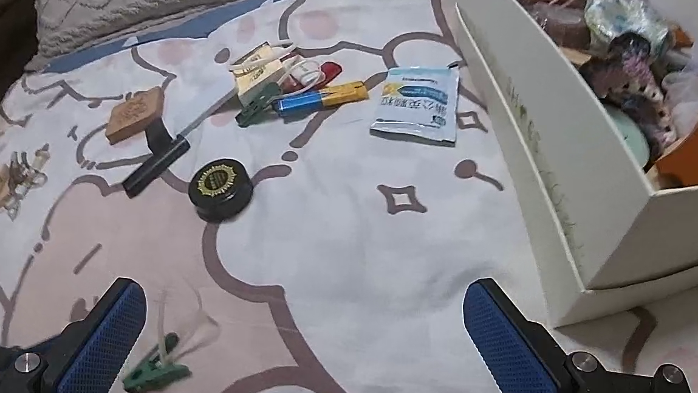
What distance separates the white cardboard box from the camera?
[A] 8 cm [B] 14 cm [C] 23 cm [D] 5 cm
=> B
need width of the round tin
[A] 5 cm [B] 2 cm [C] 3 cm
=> A
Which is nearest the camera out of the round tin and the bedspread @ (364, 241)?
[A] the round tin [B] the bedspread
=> B
